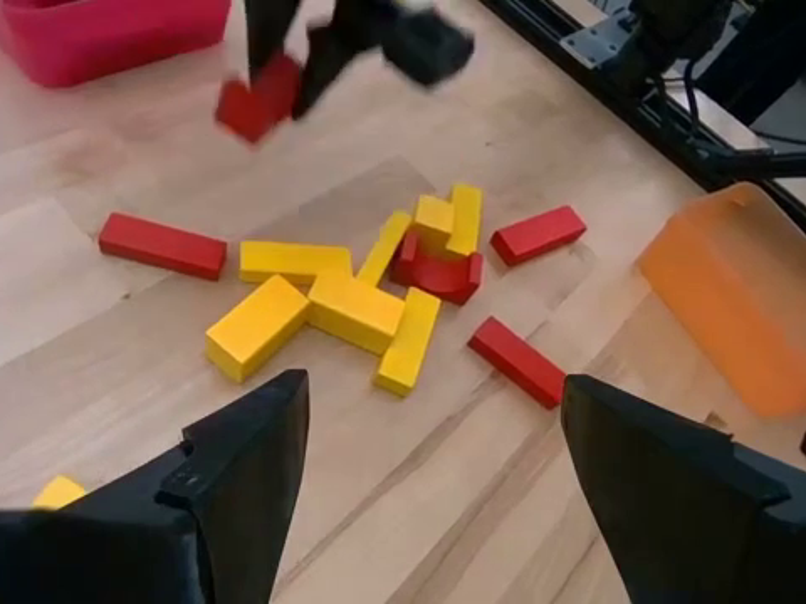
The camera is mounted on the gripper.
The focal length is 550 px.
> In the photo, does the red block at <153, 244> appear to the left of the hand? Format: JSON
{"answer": true}
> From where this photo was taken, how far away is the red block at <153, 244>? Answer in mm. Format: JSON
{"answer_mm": 345}
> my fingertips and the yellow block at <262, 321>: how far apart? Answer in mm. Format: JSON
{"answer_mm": 231}
